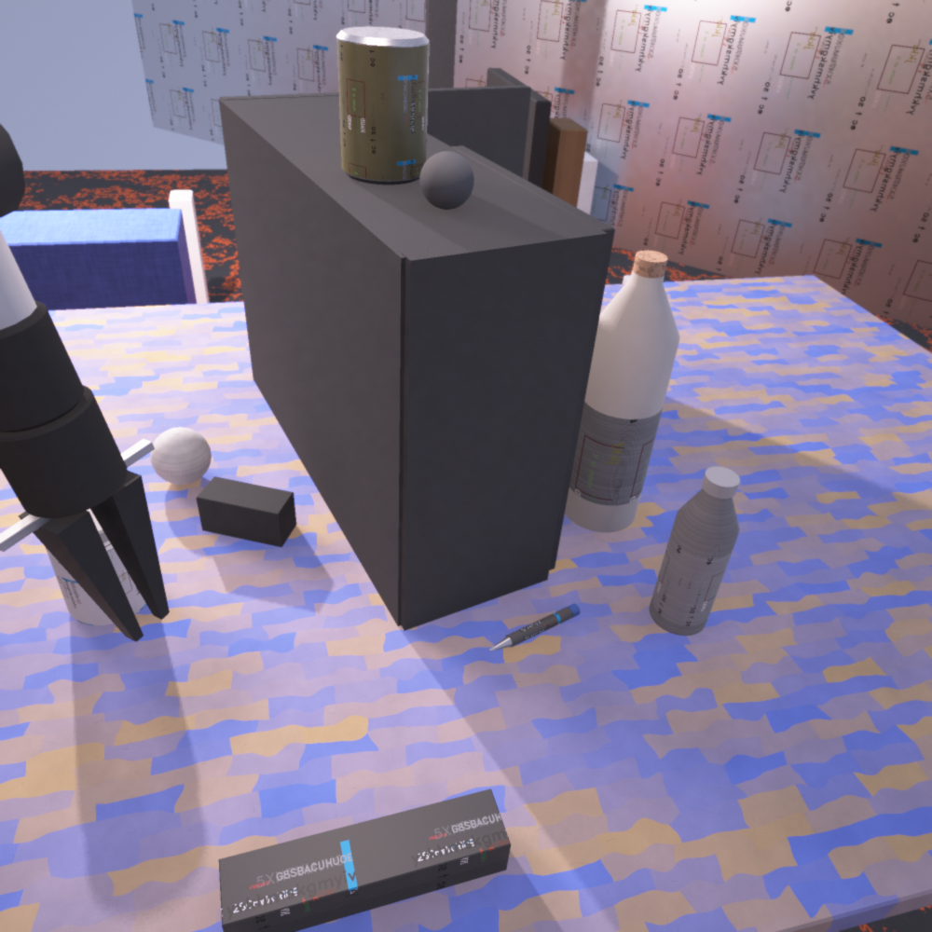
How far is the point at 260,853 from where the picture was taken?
Around 0.520 m.

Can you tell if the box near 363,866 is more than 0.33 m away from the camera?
yes

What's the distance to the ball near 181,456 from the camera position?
That's 0.852 m.

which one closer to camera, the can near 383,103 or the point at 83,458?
The point at 83,458 is nearer the lens.

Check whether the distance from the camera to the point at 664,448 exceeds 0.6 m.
yes

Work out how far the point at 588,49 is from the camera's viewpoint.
Roughly 3.658 m.

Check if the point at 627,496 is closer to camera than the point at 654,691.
no

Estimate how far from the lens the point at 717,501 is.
Somewhere near 0.671 m.

